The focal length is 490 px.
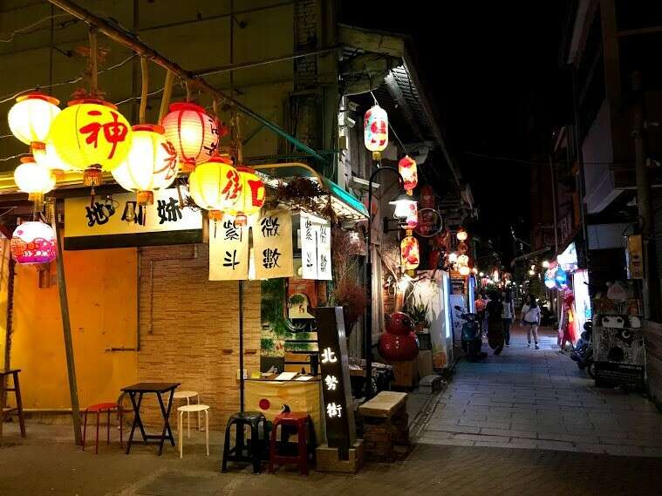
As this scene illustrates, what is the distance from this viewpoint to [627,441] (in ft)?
31.7

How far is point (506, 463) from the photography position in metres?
8.45

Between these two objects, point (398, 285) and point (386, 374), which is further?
point (398, 285)

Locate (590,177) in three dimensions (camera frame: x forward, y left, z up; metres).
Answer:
(17.84, -9.37, 2.56)

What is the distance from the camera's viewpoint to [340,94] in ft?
39.9

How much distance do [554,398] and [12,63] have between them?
17914 millimetres

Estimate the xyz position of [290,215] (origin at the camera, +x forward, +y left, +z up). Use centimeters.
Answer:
(977, 79, 64)

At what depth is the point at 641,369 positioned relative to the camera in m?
13.8

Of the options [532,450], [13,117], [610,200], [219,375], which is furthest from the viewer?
[610,200]

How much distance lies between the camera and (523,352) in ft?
76.7

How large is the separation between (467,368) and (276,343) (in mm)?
11054

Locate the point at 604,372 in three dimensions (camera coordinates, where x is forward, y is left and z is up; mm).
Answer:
(14367, -7975, -3632)

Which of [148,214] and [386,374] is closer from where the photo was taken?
[148,214]

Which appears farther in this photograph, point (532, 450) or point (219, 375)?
point (219, 375)

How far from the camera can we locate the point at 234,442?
9977 mm

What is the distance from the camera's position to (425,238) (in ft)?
66.3

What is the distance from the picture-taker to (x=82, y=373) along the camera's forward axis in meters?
12.0

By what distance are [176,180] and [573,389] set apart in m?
12.7

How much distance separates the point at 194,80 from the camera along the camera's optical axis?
22.5 feet

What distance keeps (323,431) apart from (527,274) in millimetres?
59277

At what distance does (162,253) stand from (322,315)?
5.07 m

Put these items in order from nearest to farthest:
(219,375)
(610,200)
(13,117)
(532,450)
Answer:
(13,117) < (532,450) < (219,375) < (610,200)

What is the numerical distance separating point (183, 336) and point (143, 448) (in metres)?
2.59
